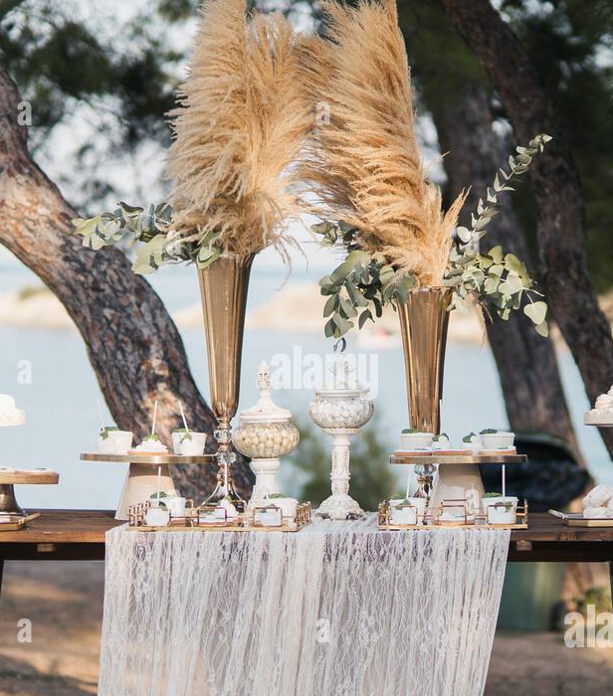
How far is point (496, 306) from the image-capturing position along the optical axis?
3.86m

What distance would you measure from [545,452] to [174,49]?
2.62 metres

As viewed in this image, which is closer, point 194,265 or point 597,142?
point 194,265

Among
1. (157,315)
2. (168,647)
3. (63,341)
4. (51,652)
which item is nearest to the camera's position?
(168,647)

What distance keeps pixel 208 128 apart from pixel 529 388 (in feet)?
15.6

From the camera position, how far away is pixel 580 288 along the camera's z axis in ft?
18.8

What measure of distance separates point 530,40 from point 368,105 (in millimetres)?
3298

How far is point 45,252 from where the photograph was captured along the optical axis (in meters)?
4.82

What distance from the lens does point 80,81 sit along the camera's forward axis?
6.81m

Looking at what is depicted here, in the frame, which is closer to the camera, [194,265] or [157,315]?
[194,265]

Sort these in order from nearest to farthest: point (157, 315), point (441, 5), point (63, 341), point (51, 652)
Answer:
point (157, 315) → point (441, 5) → point (51, 652) → point (63, 341)

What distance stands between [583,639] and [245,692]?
4.25 meters

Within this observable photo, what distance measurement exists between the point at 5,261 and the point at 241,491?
122 inches

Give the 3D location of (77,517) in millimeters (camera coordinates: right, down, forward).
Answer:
(-540, 400, 3725)

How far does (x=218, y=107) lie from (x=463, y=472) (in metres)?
1.00

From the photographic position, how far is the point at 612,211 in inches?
297

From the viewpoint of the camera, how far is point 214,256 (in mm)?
3723

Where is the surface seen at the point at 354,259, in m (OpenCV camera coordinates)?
(0.11, -0.21, 3.69)

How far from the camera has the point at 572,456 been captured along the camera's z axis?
7704mm

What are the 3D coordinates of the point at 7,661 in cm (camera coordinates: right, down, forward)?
(-128, 134, 673)

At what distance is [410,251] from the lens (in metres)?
3.70

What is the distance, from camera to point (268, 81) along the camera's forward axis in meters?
3.68

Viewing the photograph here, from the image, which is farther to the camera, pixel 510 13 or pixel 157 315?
pixel 510 13
